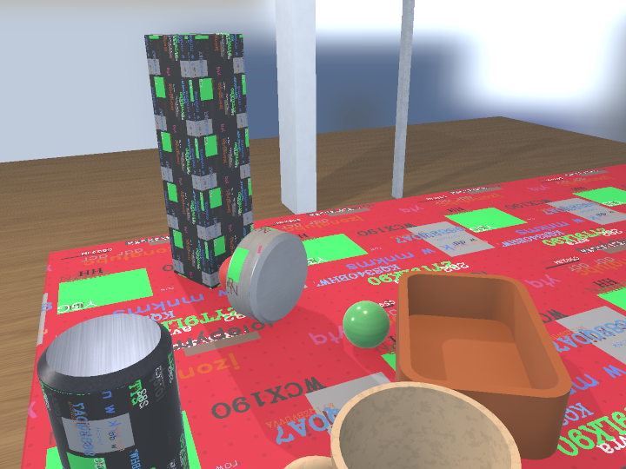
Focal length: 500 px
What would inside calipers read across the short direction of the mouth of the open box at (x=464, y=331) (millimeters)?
approx. 92mm
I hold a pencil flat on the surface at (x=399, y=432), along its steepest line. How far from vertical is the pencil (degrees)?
approx. 4 degrees
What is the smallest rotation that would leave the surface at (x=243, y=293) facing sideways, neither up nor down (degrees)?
approx. 3 degrees
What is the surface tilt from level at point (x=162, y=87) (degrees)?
approx. 90 degrees
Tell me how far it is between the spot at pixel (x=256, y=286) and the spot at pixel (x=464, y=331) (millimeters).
approx. 185mm
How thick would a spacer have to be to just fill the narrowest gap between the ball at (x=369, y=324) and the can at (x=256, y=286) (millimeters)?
approx. 62mm
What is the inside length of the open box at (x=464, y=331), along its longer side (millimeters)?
approx. 147mm
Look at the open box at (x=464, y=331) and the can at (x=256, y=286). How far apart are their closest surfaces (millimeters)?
approx. 91mm
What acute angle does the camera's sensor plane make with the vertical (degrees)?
approx. 23 degrees
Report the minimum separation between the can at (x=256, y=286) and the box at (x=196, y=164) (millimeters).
approx. 60mm
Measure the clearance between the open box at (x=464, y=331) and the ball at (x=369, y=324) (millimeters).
approx. 6mm
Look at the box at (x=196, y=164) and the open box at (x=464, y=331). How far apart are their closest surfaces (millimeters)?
approx. 184mm
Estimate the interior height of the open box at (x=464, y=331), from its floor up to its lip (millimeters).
approx. 42mm
